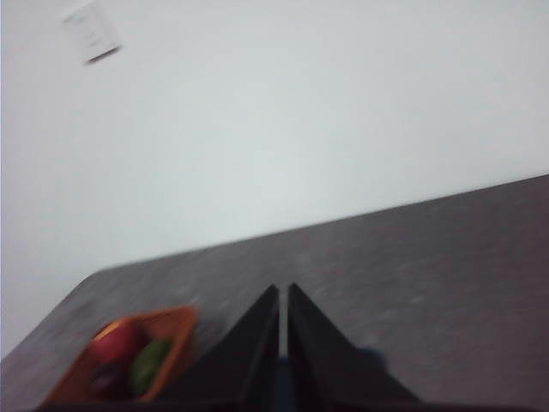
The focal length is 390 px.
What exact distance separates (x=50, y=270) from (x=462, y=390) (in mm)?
1073

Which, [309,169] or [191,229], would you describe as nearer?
[309,169]

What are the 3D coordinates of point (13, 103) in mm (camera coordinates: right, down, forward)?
(-588, -223, 850)

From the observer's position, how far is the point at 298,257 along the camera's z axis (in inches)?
29.28

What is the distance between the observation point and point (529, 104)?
25.21 inches

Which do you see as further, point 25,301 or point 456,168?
point 25,301

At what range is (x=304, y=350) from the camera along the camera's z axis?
87mm

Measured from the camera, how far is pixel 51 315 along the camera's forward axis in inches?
35.55

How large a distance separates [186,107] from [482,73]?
53.9 centimetres

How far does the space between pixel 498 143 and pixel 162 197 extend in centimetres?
69.4

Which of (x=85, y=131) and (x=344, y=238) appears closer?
(x=344, y=238)

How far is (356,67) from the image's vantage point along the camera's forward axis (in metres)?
0.676

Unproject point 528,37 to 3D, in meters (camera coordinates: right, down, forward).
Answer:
(0.384, -0.260, 0.600)

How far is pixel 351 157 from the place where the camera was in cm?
75.3

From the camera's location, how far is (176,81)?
756 mm

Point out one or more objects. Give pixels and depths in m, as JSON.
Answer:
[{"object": "basket", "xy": [129, 361], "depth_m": 0.581}]

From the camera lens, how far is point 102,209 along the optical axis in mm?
945

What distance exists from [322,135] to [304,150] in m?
0.048
